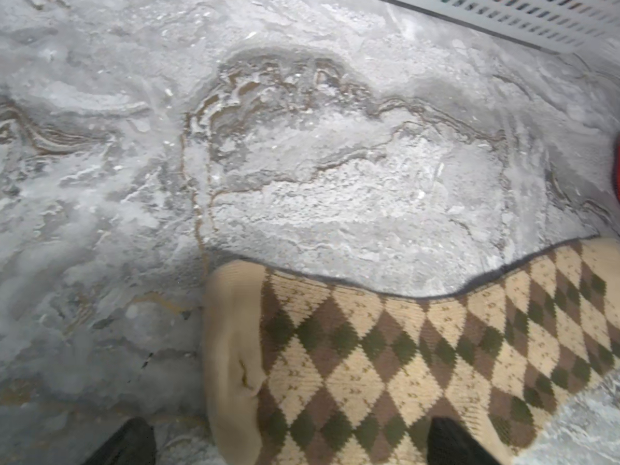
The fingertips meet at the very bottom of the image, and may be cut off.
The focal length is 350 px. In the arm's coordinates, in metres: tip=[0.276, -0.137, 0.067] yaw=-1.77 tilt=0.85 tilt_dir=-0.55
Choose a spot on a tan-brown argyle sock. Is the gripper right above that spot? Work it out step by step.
Tan-brown argyle sock: at (337, 367)
Going straight down, the gripper lands at: (248, 418)
Offset right in the image ≈ 0.041 m
Offset up in the image ≈ 0.019 m
Image right, in the arm's axes = (cos(yaw), sin(yaw)) = (cos(-1.77), sin(-1.77)) = (-0.198, -0.980)
Image up, in the arm's axes = (-sin(yaw), cos(yaw)) = (0.980, -0.198)
Move = offset right · image right + offset up · image up = 0.041 · (-0.198, -0.980) + 0.019 · (0.980, -0.198) = (0.011, -0.044) m
Target = tip + move = (0.276, -0.137) + (0.011, -0.044) = (0.287, -0.181) m
Length of the move = √(0.011² + (-0.044)²) = 0.045 m
Lined up (within 0.02 m)? 0.045 ≥ 0.02, so no
